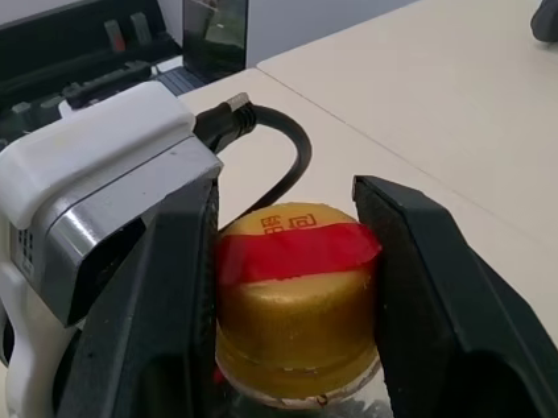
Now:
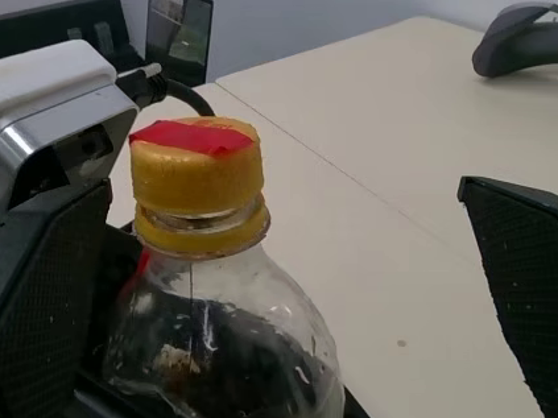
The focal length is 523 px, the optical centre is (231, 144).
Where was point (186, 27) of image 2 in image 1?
[221, 10]
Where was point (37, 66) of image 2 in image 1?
moved
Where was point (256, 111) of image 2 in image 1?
[301, 95]
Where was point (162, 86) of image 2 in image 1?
moved
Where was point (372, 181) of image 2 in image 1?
[430, 163]
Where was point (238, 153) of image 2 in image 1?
moved
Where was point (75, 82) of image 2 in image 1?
moved
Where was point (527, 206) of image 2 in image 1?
on the gripper
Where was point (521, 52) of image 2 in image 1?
out of view
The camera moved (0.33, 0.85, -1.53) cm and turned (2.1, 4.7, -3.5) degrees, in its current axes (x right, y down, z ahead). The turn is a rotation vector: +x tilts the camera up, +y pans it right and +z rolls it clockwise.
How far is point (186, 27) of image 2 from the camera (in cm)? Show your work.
Same point in image 1: (221, 10)
Lens distortion: small
With the camera's turn undone = (221, 10) rotated by (-2.1, -4.7, 3.5) degrees = (186, 28)
Shift in y = 28 - 27 = 1 px, too small to triangulate
Estimated depth ≈ 91.2 cm
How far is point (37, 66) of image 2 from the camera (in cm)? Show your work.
Same point in image 1: it moved, so can't triangulate
Estimated depth ≈ 12.4 cm
